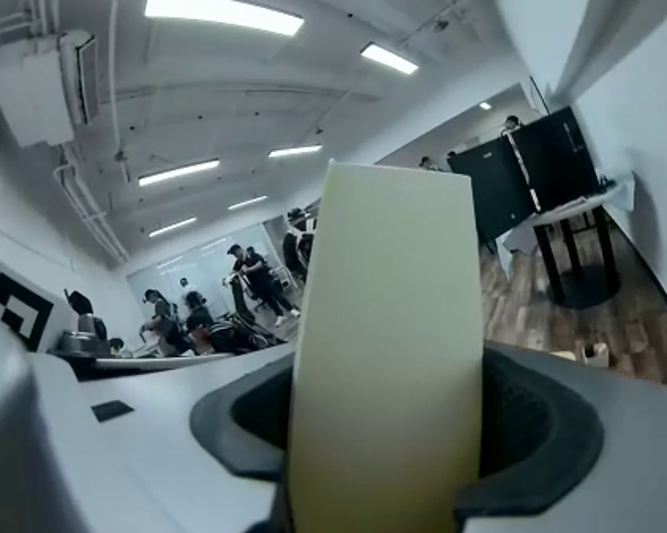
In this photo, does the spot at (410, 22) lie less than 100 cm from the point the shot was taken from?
no
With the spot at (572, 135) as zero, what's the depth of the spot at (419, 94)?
About 285.9 cm further away.
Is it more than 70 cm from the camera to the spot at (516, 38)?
yes
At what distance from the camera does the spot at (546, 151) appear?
I'd say 79.5 cm.
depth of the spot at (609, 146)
Roughly 78.7 cm from the viewpoint.
